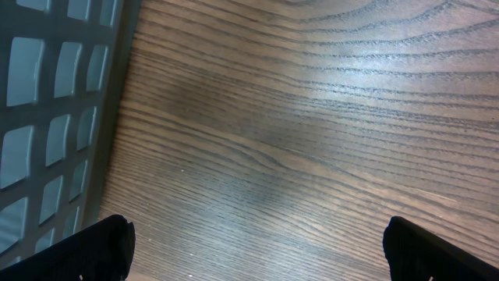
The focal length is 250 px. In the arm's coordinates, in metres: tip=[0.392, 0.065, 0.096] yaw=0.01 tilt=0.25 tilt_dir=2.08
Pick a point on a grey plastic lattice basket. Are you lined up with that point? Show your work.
Grey plastic lattice basket: pixel (66, 36)
Going straight down, the gripper lands at: (265, 153)
Error right in the picture ≈ -0.081 m
Error up in the picture ≈ 0.073 m
Picture right, in the arm's axes = (cos(yaw), sin(yaw)) = (cos(0.01), sin(0.01)) = (1.000, 0.010)
Picture up, in the arm's axes = (-sin(yaw), cos(yaw)) = (-0.010, 1.000)
Move = error right × picture right + error up × picture up = -0.081 × (1.000, 0.010) + 0.073 × (-0.010, 1.000) = (-0.082, 0.072) m
Goal = tip + move = (0.392, 0.065) + (-0.082, 0.072) = (0.310, 0.137) m
Length of the move = √((-0.082)² + 0.072²) = 0.109 m
Lined up (within 0.02 m)? 0.109 ≥ 0.02, so no
